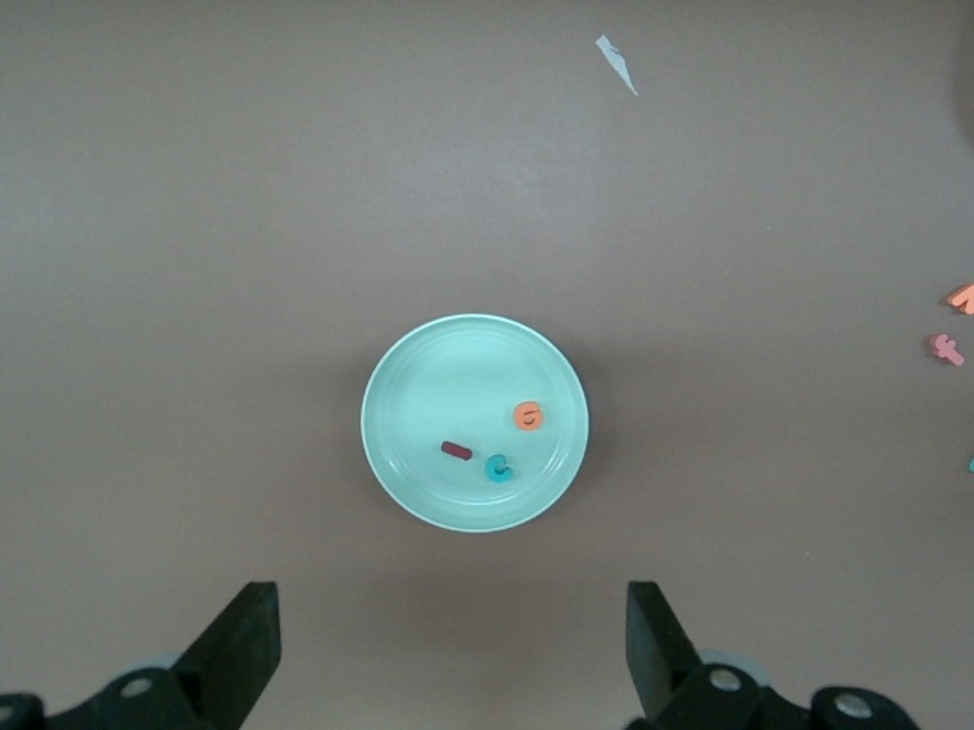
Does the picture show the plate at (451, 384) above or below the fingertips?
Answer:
In the picture, the plate at (451, 384) is above the fingertips.
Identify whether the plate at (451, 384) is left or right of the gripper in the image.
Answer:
I'd say left.
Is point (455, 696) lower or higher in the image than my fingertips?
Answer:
Point (455, 696) is lower in the image.
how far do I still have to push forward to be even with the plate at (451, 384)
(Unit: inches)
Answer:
14.4 in or so.
